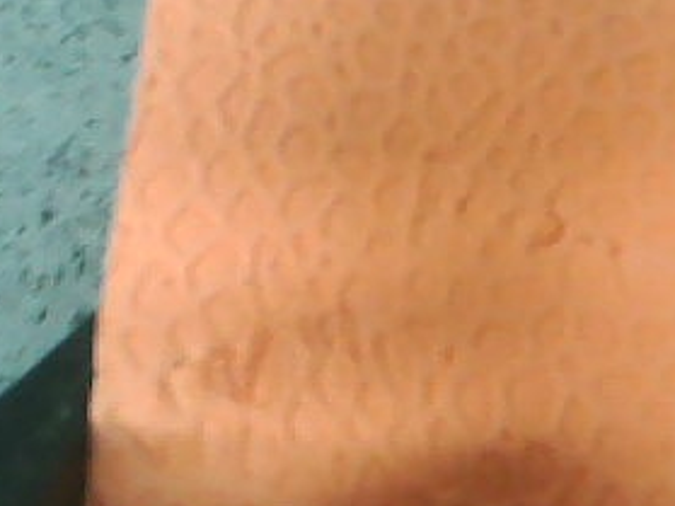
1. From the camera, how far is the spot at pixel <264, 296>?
3.7 in
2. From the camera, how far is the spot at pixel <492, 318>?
3.6 in
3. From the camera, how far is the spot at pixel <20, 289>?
7.1 in
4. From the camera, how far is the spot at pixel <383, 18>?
3.8 in
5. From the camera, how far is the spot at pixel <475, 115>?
3.7 in
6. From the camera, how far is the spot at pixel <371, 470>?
3.6 in
